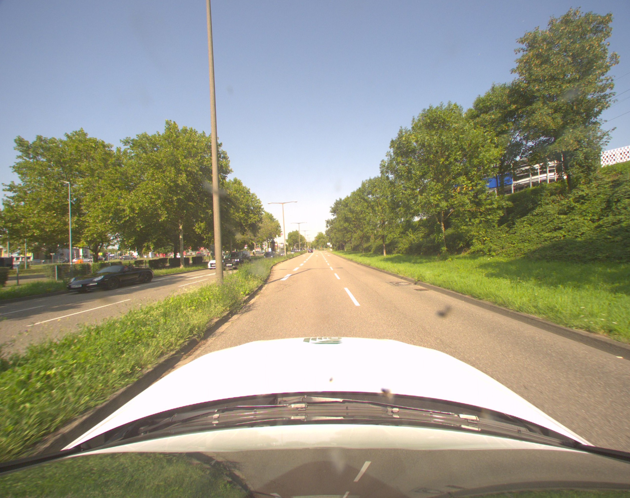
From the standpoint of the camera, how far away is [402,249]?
2944 centimetres

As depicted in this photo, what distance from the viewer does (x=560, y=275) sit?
713 cm

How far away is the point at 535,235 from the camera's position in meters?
13.1

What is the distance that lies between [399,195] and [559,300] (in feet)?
37.0

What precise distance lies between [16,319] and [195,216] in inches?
932

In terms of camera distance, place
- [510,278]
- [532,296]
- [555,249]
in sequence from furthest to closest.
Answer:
[555,249] → [510,278] → [532,296]

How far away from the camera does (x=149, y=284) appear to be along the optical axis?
13.7 meters

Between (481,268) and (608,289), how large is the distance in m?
4.38

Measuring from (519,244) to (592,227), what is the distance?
3042mm

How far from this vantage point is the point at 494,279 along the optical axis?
24.3 feet

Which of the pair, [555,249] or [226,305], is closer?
[226,305]

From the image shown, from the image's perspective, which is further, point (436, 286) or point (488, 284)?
point (436, 286)

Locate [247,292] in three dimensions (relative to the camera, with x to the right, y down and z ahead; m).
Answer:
(-2.23, 1.37, 7.26)

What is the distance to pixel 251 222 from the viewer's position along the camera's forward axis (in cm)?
4118

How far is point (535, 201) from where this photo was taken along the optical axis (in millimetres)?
16156

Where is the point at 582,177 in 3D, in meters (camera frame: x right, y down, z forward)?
(16.51, -4.31, 14.78)

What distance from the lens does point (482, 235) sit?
17.4 meters

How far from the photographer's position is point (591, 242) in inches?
386

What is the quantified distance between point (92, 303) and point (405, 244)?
27349mm

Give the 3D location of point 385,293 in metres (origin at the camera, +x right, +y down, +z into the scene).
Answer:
(2.23, 1.53, 7.91)

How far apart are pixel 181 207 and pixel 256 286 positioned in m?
17.4

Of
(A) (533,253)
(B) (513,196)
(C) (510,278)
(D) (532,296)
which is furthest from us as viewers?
(B) (513,196)

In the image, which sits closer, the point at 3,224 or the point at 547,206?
the point at 547,206
